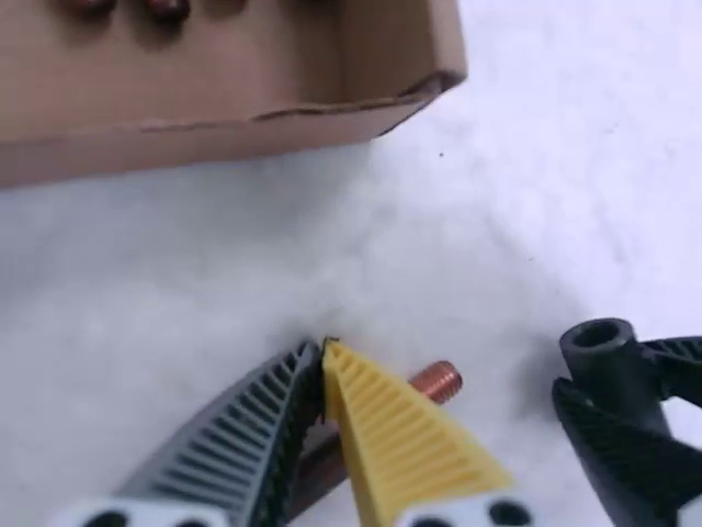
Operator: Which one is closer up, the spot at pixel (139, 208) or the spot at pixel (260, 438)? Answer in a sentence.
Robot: The spot at pixel (260, 438) is closer.
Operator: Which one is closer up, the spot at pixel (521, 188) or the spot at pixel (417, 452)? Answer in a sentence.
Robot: The spot at pixel (417, 452) is closer.
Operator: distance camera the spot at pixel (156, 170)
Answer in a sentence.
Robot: That's 14.3 centimetres.
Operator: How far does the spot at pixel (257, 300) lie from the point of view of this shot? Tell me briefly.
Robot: About 15.1 centimetres.
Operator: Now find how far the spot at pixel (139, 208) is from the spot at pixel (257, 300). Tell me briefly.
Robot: About 4.3 centimetres apart.
